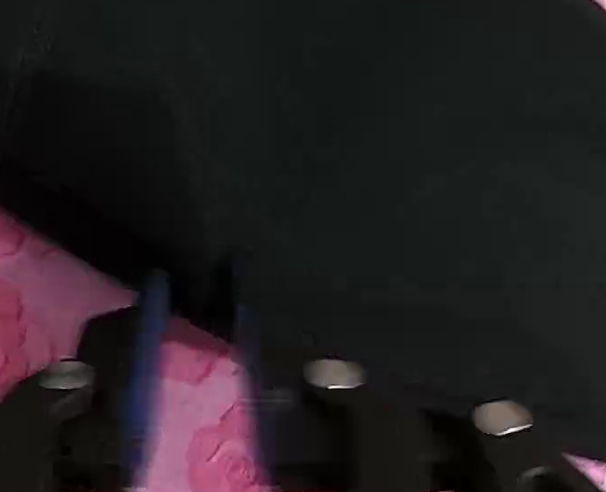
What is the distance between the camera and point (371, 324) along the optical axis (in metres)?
0.152

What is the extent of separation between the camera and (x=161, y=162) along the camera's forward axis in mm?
128

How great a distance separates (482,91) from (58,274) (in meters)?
0.152

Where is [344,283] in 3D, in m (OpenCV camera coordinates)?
(0.011, 0.010, 0.150)

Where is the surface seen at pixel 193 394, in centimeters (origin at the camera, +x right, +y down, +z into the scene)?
(-2.6, 3.8, 13.5)

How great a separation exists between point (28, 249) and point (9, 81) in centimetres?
4.1

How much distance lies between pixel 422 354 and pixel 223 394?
5.8cm

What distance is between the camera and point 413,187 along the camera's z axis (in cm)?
16.7

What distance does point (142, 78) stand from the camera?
0.421 ft

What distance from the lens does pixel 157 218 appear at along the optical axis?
0.125 metres

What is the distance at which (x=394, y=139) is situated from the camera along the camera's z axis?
16.6 cm

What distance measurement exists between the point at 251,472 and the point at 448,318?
72mm

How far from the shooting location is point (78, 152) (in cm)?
11.9

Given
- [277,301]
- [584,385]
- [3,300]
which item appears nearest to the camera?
[3,300]

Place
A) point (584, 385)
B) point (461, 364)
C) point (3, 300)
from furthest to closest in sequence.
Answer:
point (584, 385) > point (461, 364) > point (3, 300)

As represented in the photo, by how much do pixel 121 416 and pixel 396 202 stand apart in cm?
10.8

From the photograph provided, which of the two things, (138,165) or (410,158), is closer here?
(138,165)

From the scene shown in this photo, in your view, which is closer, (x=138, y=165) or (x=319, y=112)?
(x=138, y=165)

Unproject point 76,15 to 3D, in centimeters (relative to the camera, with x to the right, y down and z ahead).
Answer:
(-5.7, -5.7, 12.2)

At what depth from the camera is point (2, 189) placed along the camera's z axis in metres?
0.117

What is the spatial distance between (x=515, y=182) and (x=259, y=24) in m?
0.106

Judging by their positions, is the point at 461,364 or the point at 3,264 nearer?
the point at 3,264

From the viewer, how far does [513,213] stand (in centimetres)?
18.5
